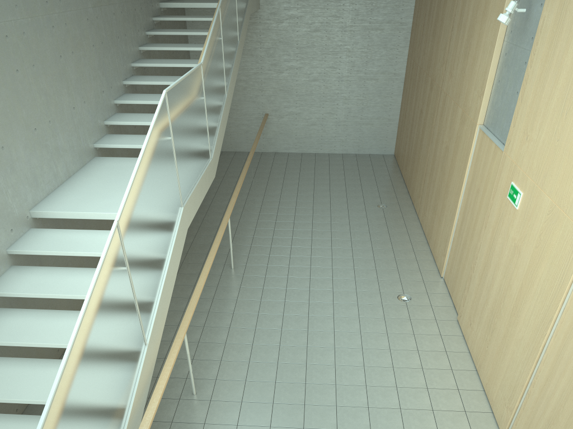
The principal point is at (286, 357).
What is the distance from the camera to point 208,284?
22.0ft

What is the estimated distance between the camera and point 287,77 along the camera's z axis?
10518mm

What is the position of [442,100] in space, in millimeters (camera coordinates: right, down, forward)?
(2348, -3860, 7163)

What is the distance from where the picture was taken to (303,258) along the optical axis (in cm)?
731

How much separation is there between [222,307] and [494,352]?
3331 millimetres

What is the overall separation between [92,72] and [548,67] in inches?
202

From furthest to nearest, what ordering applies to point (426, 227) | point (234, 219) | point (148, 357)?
point (234, 219), point (426, 227), point (148, 357)

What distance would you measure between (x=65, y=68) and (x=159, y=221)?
2841 mm

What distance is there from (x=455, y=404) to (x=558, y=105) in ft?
8.97

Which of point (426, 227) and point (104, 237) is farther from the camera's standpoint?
point (426, 227)

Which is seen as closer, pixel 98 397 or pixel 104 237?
pixel 98 397

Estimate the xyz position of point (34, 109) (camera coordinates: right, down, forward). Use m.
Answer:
(-2.52, -2.48, 4.77)

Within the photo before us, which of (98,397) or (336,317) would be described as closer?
(98,397)

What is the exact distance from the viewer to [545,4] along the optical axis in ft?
13.0

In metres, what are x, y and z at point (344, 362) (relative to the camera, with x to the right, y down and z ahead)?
(0.66, 0.06, 5.38)

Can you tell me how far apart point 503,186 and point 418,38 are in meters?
6.19

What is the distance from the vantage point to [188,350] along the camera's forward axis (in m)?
4.59

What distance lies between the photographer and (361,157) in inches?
441

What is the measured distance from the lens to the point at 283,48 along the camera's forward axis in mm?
10180

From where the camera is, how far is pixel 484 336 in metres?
5.05

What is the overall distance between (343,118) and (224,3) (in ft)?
17.2

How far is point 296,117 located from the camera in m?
11.0

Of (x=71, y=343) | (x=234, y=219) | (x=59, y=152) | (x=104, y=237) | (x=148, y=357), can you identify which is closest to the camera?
(x=71, y=343)
